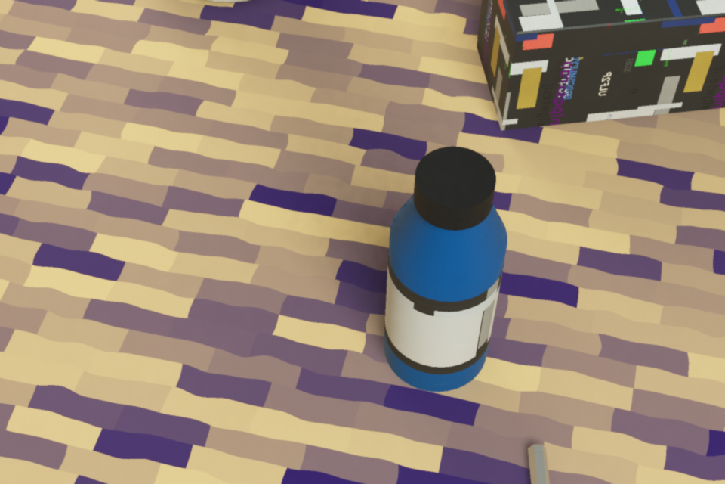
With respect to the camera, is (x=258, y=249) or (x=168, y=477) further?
(x=258, y=249)

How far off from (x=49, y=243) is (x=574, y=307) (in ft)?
0.819

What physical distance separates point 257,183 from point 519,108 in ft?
0.453

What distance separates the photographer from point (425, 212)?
16.90 inches

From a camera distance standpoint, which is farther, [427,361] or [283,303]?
[283,303]

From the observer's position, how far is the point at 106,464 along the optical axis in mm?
486

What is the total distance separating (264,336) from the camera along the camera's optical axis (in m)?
0.525

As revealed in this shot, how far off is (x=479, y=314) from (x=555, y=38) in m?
0.159

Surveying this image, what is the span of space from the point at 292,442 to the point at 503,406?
9.3 centimetres

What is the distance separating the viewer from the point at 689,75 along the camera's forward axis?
0.589 m

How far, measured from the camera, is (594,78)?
0.581 m

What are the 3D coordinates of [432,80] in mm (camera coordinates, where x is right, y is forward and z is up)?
(38, 624, 87)

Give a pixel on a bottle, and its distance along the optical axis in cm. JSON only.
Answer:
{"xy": [444, 272], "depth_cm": 44.1}

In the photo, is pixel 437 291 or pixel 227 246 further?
pixel 227 246

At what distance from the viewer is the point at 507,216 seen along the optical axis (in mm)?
568

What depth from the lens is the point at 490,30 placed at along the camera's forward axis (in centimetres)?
60.1

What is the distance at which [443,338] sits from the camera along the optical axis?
1.555 feet

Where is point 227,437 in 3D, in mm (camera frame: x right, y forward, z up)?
(-57, 494, -83)
